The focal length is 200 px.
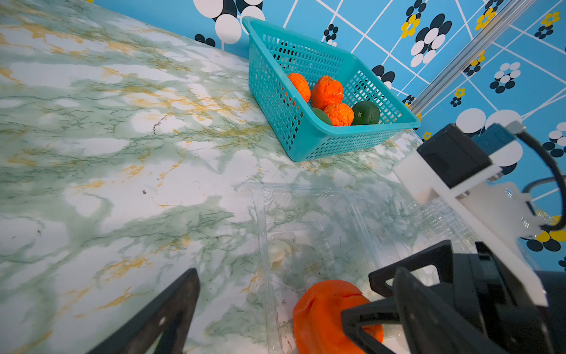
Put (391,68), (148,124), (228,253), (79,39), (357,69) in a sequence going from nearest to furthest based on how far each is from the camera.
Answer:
(228,253), (148,124), (79,39), (357,69), (391,68)

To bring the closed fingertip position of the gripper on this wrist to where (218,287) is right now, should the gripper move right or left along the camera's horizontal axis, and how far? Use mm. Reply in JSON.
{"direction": "left", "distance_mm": 70}

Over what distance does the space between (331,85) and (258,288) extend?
391 mm

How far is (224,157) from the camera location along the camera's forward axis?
0.923 ft

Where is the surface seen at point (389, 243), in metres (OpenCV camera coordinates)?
(0.161, 0.121, 0.331)

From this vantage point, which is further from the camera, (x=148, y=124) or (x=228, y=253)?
(x=148, y=124)

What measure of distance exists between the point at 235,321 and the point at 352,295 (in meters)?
0.11

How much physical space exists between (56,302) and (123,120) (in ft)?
0.59

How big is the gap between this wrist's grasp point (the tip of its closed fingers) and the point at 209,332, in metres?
0.13

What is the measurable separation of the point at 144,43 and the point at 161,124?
0.613ft

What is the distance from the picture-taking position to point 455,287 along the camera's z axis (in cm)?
11.2

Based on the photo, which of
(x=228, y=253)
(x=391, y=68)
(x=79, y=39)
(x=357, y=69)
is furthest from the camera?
(x=391, y=68)

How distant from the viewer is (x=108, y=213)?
183 millimetres

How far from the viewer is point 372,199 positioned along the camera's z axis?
381 millimetres

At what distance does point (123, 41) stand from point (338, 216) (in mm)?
439

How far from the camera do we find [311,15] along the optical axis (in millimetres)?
476

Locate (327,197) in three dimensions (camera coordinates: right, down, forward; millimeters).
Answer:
(58, 48, 329)

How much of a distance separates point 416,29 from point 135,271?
2.603 ft

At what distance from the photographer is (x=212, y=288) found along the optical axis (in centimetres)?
18.6

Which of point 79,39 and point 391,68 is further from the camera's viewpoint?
point 391,68

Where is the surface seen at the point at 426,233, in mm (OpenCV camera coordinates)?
(267, 126, 397)

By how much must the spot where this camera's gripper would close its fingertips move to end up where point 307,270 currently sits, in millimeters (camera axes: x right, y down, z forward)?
(17, 66, 142)

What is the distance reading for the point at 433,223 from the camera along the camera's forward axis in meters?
0.43

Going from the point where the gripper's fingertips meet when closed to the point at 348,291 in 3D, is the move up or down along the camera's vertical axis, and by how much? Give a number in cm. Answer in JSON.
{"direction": "down", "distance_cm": 6.0}

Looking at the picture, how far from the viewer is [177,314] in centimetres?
8.2

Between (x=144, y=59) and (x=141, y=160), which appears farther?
(x=144, y=59)

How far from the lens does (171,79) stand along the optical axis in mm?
323
